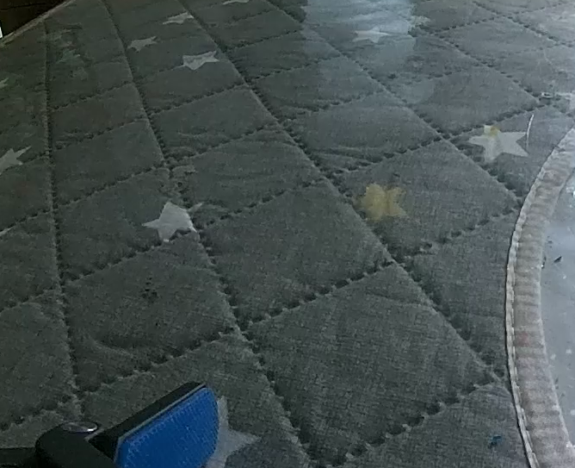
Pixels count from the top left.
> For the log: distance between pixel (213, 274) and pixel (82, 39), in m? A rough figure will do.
0.32
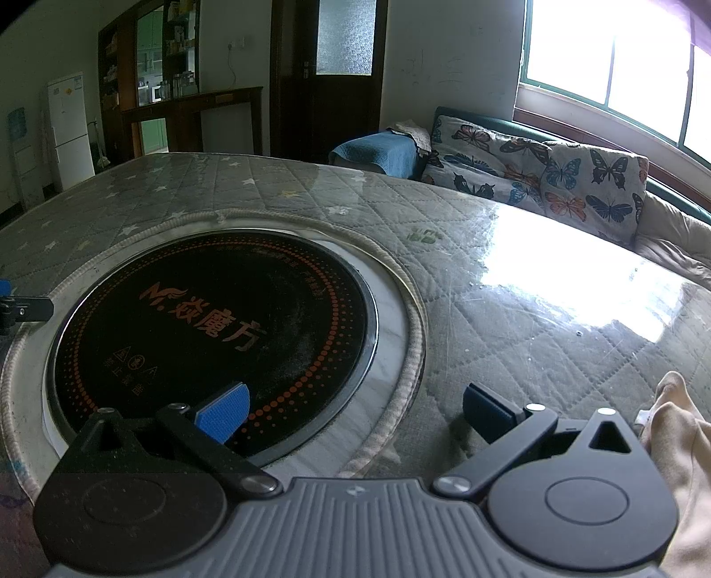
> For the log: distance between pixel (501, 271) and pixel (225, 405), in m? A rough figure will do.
0.23
